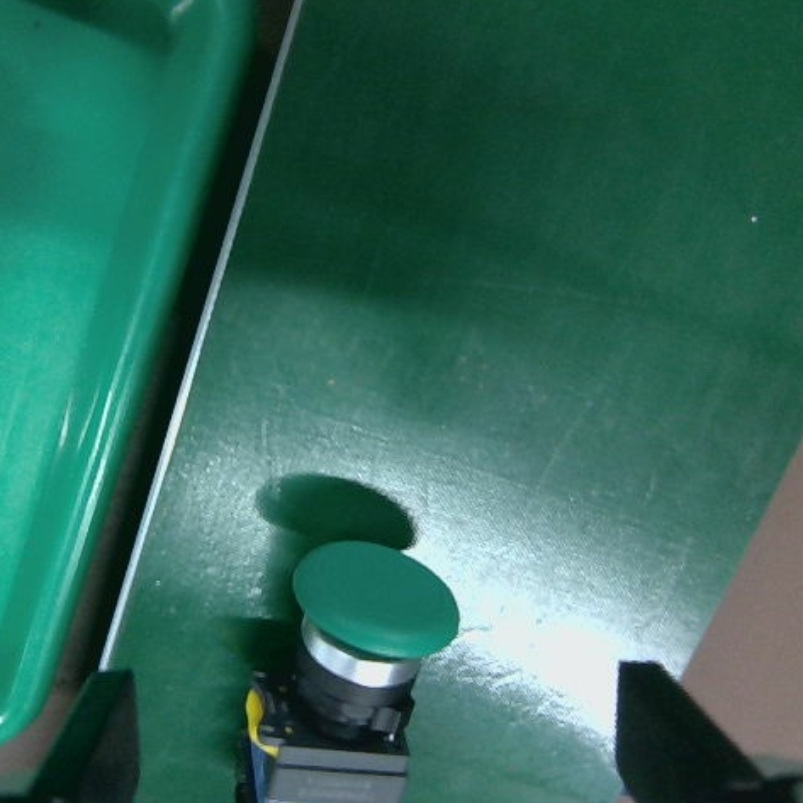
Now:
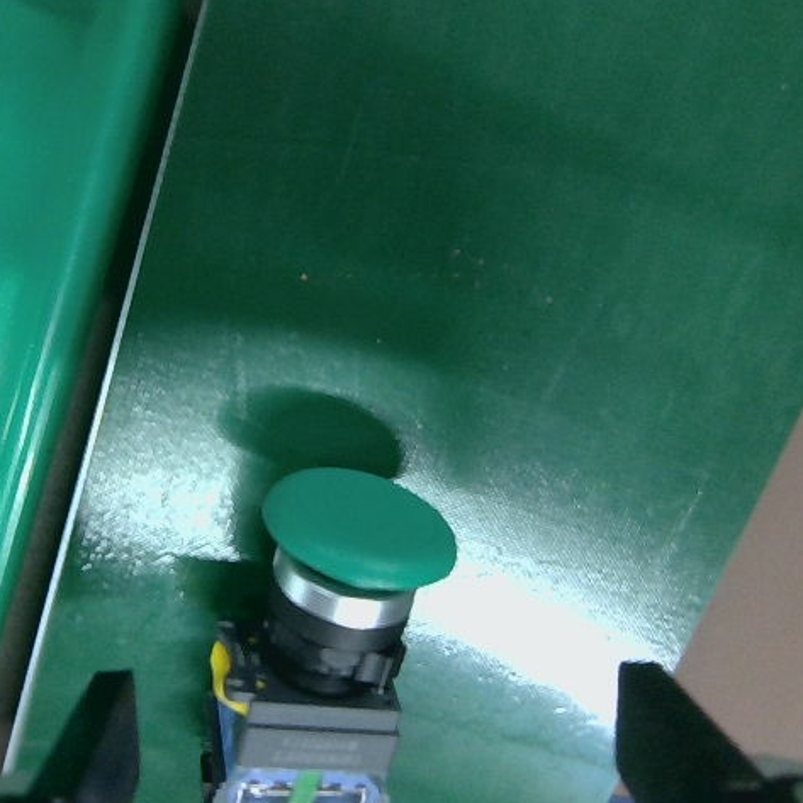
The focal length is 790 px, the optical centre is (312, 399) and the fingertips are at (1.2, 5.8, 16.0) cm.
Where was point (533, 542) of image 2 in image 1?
[530, 605]
